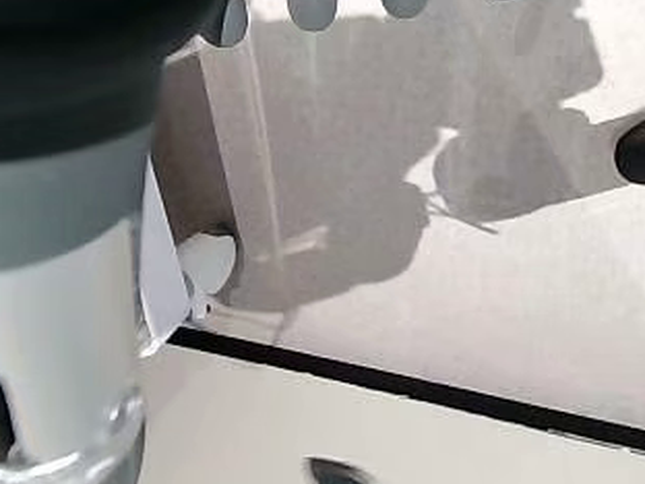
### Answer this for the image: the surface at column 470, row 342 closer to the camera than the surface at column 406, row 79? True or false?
false

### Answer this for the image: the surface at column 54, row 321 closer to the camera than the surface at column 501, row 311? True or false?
true

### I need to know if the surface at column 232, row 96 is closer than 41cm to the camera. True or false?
false

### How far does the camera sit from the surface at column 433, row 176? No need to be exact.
76cm

